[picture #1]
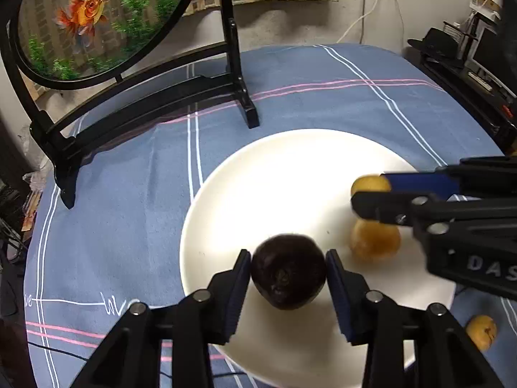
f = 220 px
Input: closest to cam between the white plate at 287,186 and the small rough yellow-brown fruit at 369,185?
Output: The small rough yellow-brown fruit.
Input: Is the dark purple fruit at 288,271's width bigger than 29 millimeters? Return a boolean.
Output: True
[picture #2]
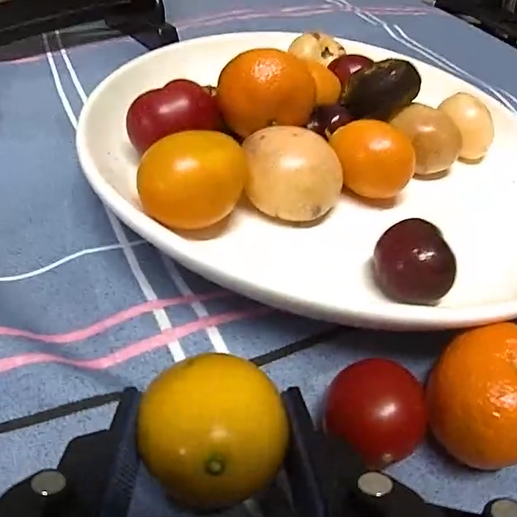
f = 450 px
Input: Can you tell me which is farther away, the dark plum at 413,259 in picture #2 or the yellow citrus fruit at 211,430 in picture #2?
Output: The dark plum.
